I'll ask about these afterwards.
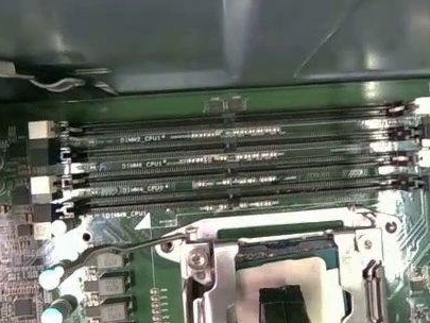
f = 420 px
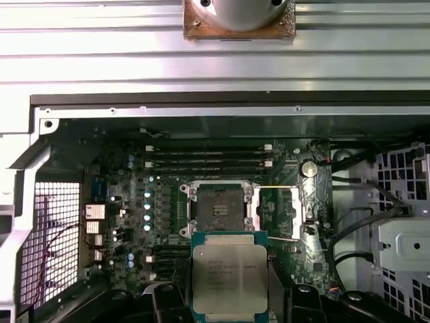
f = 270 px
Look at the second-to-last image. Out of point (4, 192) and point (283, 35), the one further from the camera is point (4, 192).
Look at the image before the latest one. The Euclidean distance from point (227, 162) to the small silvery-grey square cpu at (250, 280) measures 4.8 cm.
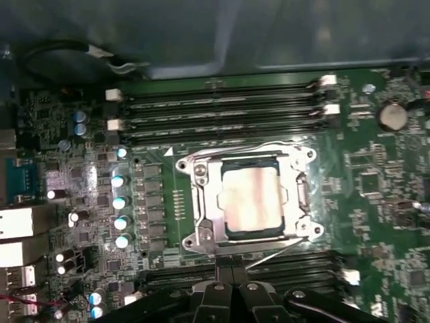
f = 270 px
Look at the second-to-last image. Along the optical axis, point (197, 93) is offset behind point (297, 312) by 10.4 cm.
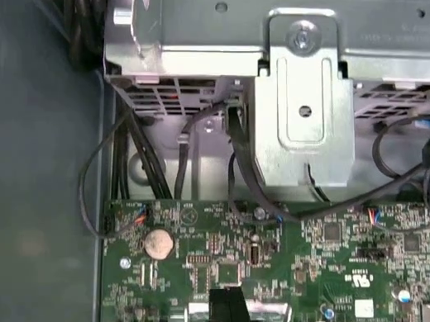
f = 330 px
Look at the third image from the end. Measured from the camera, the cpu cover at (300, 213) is 29.2 cm away.
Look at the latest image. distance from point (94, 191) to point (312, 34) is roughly 16.2 cm
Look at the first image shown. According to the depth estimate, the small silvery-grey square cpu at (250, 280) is 16.9 cm from the camera.
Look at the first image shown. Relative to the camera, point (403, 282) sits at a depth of 17.5 cm.
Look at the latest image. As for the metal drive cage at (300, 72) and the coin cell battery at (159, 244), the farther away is the coin cell battery.
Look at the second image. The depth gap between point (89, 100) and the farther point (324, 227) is 13.7 cm.
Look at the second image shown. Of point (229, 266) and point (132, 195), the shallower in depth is point (229, 266).
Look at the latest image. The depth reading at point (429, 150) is 19.2 cm.
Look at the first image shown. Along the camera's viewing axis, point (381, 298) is 17.0 cm out.
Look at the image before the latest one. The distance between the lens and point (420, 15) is 14.0 cm.
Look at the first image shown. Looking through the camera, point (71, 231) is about 17.8 cm away.
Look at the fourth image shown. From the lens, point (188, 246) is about 23.0 cm away.
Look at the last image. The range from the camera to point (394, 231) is 23.5 cm.
